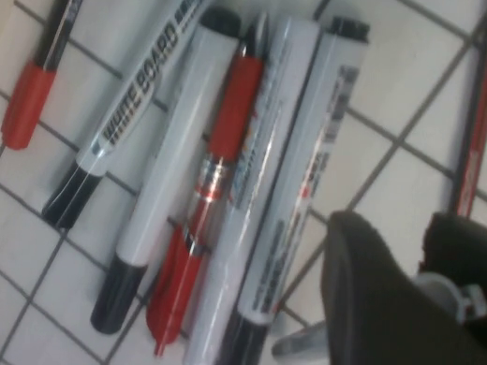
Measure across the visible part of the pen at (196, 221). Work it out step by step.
True size: about 14.2 cm
Edges: (156, 340), (266, 16)
Size in the image = sqrt((266 - 156)^2 + (340 - 16)^2) = 342 px
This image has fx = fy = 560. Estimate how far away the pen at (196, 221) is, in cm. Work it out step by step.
Distance = focal length * true size / size in the image = 560 * 14.2 / 342 = 23.3 cm
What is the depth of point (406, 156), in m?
0.20
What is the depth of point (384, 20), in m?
0.20
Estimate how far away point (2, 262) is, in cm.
28.3
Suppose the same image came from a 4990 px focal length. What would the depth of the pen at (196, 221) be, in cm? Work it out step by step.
Distance = focal length * true size / size in the image = 4990 * 14.2 / 342 = 207.2 cm
